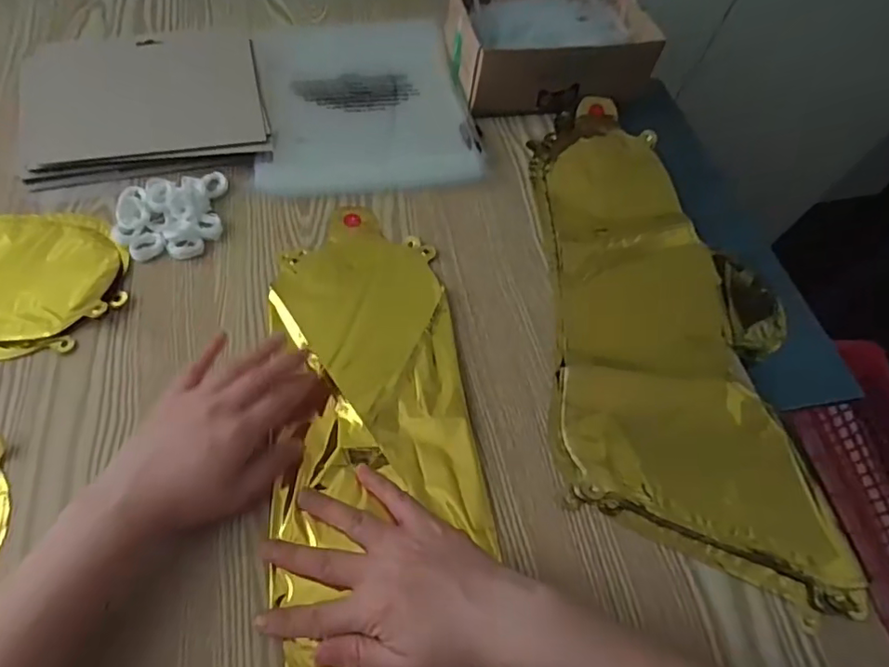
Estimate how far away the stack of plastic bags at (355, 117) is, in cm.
55.5
